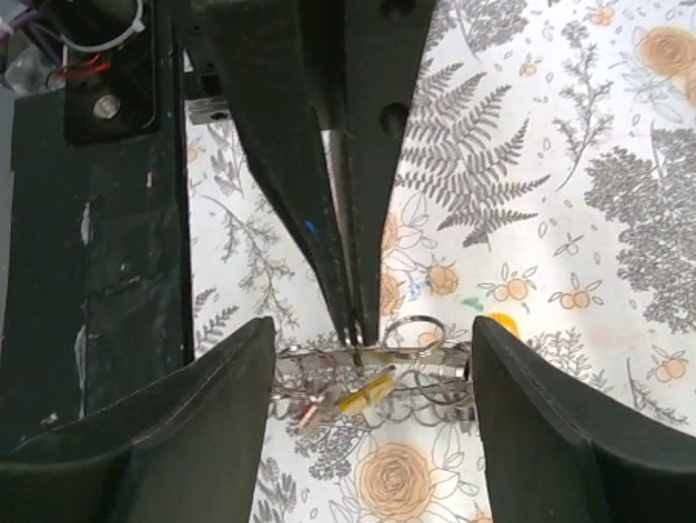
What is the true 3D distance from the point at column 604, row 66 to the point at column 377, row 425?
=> around 28 cm
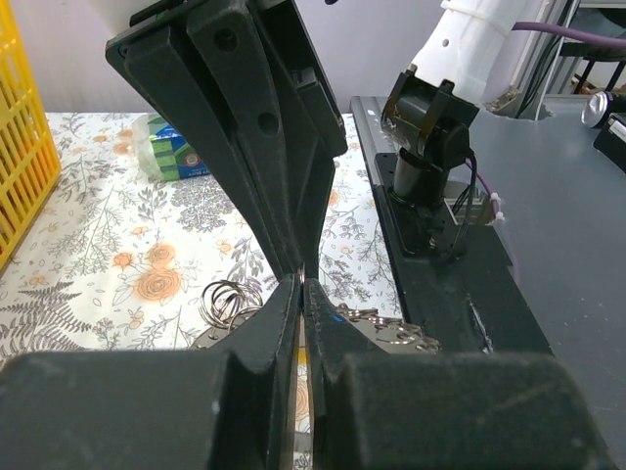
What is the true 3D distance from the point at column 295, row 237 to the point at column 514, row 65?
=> around 67 cm
